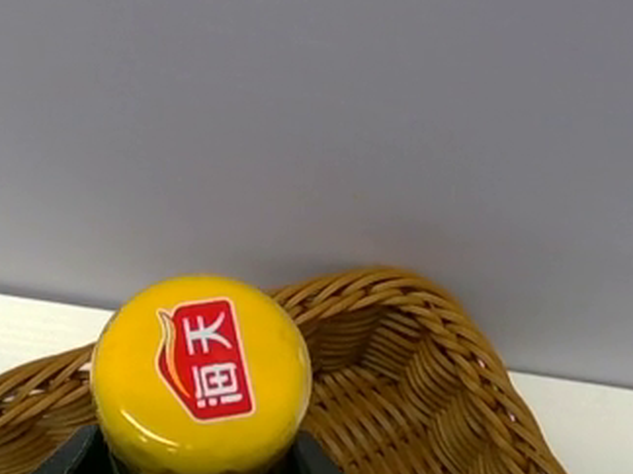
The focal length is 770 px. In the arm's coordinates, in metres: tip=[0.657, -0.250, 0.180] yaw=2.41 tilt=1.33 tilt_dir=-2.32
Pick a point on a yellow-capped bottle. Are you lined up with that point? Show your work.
Yellow-capped bottle: pixel (202, 377)
Where the gripper would land, going straight down: (195, 442)
Error right in the image ≈ 0.000 m
Error up in the image ≈ -0.001 m
Image right, in the arm's axes = (cos(yaw), sin(yaw)) = (cos(2.41), sin(2.41)) = (-0.744, 0.668)
Image up, in the arm's axes = (-sin(yaw), cos(yaw)) = (-0.668, -0.744)
Move = error right × image right + error up × image up = 0.000 × (-0.744, 0.668) + (-0.001) × (-0.668, -0.744) = (0.001, 0.001) m
New position = tip + move = (0.657, -0.250) + (0.001, 0.001) = (0.658, -0.249) m
Length of the move = √(0.001² + 0.001²) = 0.001 m
Lined up (within 0.02 m)? 0.001 < 0.02, so yes
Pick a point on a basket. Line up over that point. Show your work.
Basket: pixel (436, 367)
Where the gripper would land, going straight down: (195, 442)
Error right in the image ≈ 0.091 m
Error up in the image ≈ 0.068 m
Image right, in the arm's axes = (cos(yaw), sin(yaw)) = (cos(2.41), sin(2.41)) = (-0.744, 0.668)
Image up, in the arm's axes = (-sin(yaw), cos(yaw)) = (-0.668, -0.744)
Move = error right × image right + error up × image up = 0.091 × (-0.744, 0.668) + 0.068 × (-0.668, -0.744) = (-0.113, 0.010) m
New position = tip + move = (0.657, -0.250) + (-0.113, 0.010) = (0.544, -0.240) m
Length of the move = √((-0.113)² + 0.010²) = 0.113 m
Lined up before the move (within 0.02 m)? 0.113 ≥ 0.02, so no
